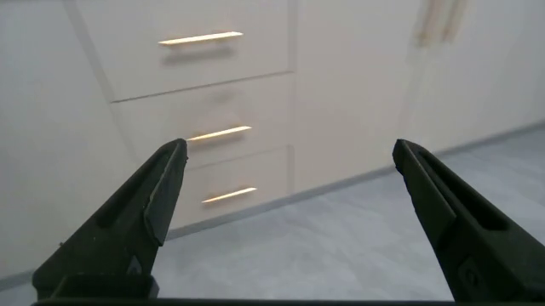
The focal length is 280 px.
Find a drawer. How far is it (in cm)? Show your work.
Position in the image: (148, 68)
Endpoints: (95, 50), (287, 50)
Size in the image = 287 − 95 = 192 px
Real size ≈ 35.4 cm
Depth = focal length × real size ÷ size in the image = 280 × 35.4 ÷ 192 = 51.6 cm
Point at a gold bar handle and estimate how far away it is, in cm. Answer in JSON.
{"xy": [239, 128], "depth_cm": 64.9}
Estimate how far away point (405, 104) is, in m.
0.819
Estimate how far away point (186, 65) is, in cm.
53.4
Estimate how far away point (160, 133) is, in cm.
59.5
